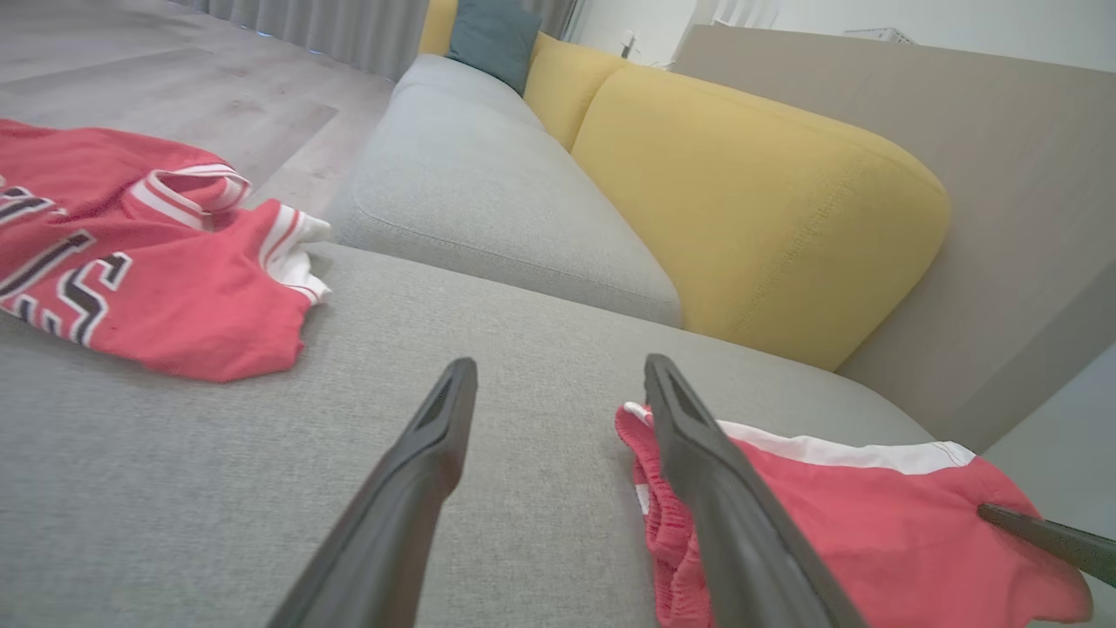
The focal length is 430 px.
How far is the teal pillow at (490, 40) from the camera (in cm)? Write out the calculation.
Real span ~ 43.7 cm
Edge pixels: (453, 31), (531, 50)
Span in the image = sqrt((531 - 453)**2 + (50 - 31)**2) = 80 px
Distance from the camera = focal length * real span / span in the image = 430 * 43.7 / 80 = 234.9 cm
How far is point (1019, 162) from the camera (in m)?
0.62
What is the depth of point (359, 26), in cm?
293.0
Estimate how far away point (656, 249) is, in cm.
89.9
